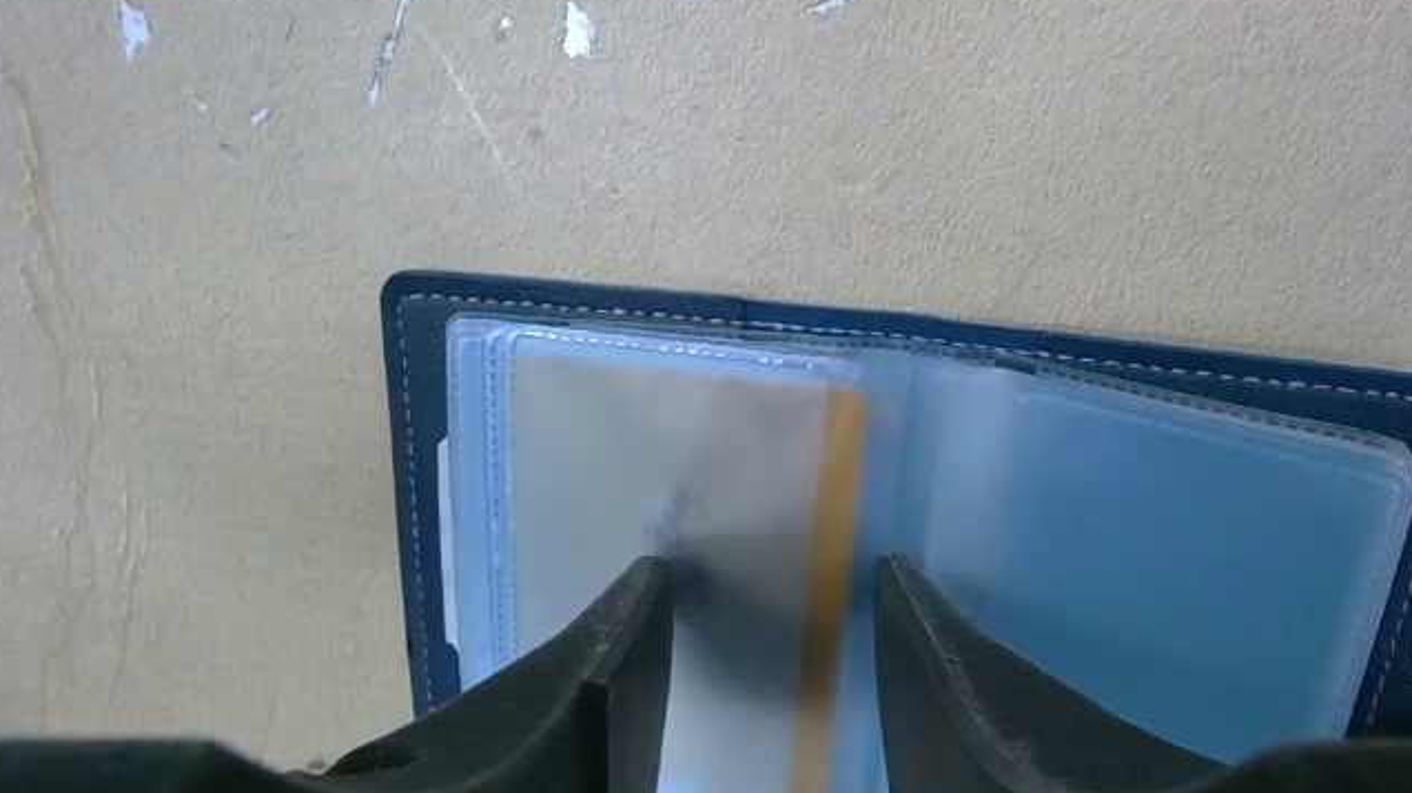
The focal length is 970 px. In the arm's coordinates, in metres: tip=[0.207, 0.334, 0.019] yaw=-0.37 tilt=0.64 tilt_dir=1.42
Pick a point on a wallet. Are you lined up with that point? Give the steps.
Wallet: pixel (1173, 508)
Spot straight below the gripper: (777, 567)
Gap right in the picture: about 0.058 m
Gap up in the picture: about 0.014 m
Picture right, in the arm's axes = (cos(yaw), sin(yaw)) = (cos(-0.37), sin(-0.37)) = (0.932, -0.362)
Picture up, in the arm's axes = (-sin(yaw), cos(yaw)) = (0.362, 0.932)
Move = gap right * picture right + gap up * picture up = 0.058 * (0.932, -0.362) + 0.014 * (0.362, 0.932) = (0.059, -0.008) m
Goal = tip + move = (0.207, 0.334) + (0.059, -0.008) = (0.266, 0.326) m
Distance to move = sqrt(0.059^2 + (-0.008)^2) = 0.060 m
Lined up (within 0.02 m)? 0.060 >= 0.02, so no
